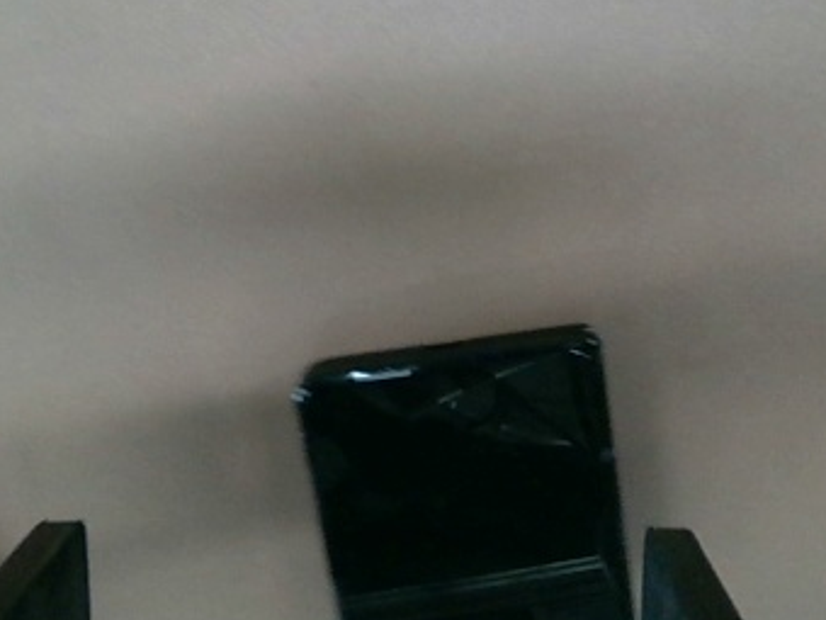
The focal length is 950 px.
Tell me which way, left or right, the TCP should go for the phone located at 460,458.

Aligning the TCP with the phone located at 460,458 requires a shift to the right.

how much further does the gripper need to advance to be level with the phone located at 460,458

Along the gripper's pointing direction, the phone located at 460,458 lies ahead of the fingertips by 0.052 meters.

